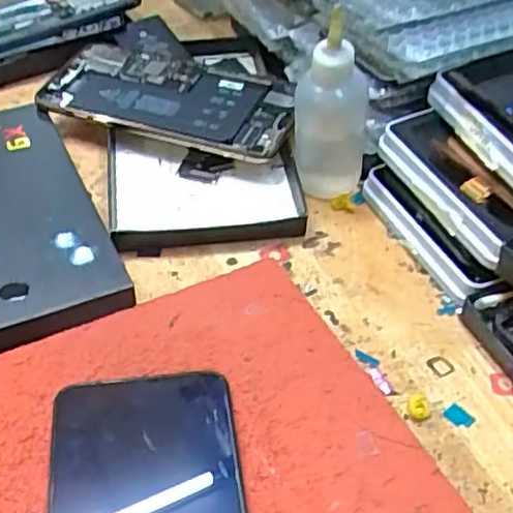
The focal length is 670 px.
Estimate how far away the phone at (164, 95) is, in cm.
40.9
